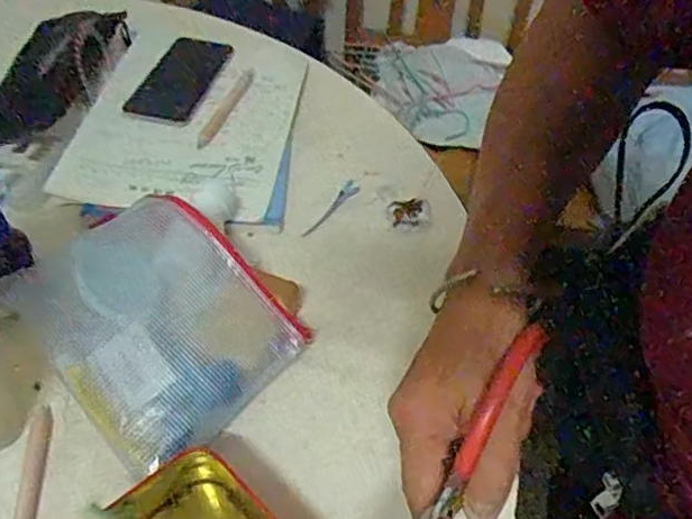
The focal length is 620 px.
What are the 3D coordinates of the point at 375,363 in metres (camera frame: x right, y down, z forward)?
(0.024, 0.083, 0.496)

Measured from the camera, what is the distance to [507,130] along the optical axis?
40.3cm

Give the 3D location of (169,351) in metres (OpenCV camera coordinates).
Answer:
(-0.127, 0.066, 0.444)

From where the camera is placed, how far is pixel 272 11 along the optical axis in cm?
116.4

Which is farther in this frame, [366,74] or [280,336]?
[366,74]

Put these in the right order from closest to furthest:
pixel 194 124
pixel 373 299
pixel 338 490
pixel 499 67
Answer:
pixel 338 490
pixel 373 299
pixel 194 124
pixel 499 67

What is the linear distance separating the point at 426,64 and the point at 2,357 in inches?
37.68

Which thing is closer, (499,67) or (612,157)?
(612,157)

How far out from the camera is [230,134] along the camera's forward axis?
0.64 m

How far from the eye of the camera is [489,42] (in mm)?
1159

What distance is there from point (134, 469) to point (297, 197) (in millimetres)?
289

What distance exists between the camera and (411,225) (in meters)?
0.59

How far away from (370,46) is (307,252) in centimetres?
86.5

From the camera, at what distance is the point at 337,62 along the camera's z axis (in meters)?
1.31

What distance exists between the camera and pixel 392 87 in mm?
1207

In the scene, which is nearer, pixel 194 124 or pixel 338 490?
pixel 338 490

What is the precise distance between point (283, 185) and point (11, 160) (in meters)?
0.27

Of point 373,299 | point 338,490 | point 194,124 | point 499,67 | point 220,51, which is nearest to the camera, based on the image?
point 338,490

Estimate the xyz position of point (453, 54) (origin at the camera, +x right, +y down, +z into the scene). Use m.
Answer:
(0.203, -0.389, 1.187)

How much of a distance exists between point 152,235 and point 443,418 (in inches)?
11.66

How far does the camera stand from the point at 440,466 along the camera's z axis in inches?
12.21

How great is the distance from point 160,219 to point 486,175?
26.3 centimetres

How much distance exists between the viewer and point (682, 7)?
338 mm
